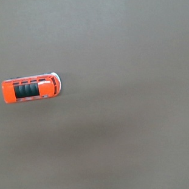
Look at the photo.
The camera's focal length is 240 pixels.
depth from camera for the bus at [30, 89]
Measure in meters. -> 0.484 meters
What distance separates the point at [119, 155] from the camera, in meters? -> 0.586 meters
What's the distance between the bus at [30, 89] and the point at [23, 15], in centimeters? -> 16.1 centimeters
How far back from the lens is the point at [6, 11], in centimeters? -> 50.0 centimeters
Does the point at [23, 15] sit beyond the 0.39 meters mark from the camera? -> Yes
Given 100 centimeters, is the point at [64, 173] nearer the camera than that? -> Yes
